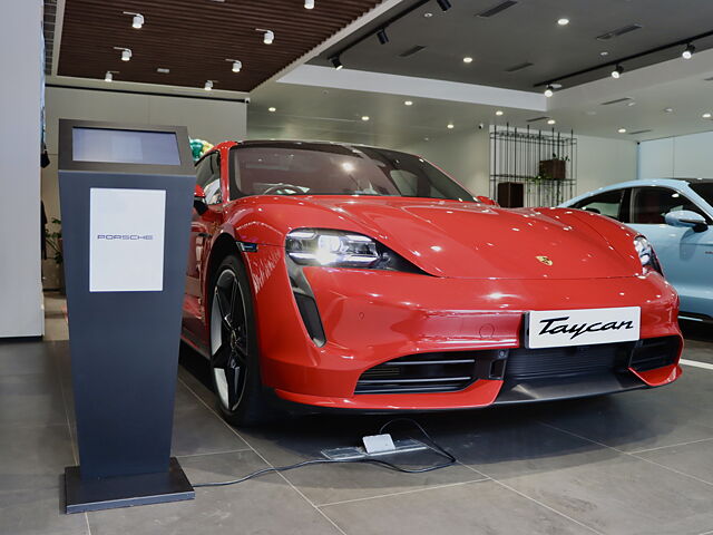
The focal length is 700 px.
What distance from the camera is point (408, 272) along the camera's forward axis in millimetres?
2207

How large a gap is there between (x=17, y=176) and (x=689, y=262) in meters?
4.62

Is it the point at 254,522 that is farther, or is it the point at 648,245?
the point at 648,245

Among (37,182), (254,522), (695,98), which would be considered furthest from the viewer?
(695,98)

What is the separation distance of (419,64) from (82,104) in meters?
5.52

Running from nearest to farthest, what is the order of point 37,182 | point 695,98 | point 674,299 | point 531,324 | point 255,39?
point 531,324, point 674,299, point 37,182, point 255,39, point 695,98

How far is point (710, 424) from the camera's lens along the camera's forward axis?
2742 millimetres

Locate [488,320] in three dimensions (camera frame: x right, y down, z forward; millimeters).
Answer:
(406, 163, 2143)

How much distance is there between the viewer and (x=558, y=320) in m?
2.20

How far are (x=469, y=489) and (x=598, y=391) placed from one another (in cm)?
61

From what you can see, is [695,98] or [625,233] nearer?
[625,233]

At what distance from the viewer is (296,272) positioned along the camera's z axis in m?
2.21

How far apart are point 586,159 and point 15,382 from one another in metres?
16.1

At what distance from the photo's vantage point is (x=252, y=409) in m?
2.47

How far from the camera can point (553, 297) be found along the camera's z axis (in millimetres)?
2238

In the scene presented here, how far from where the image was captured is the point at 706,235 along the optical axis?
4.71m

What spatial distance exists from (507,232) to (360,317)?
74cm

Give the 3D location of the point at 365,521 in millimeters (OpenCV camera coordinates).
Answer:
(24, 651, 1788)

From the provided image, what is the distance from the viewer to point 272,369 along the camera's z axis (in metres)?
2.27

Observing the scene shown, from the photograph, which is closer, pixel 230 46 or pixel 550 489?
pixel 550 489

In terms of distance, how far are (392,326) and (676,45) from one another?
10.3m

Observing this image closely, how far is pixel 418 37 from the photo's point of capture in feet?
33.2

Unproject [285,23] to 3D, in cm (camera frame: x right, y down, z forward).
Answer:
(-76, -262, 750)
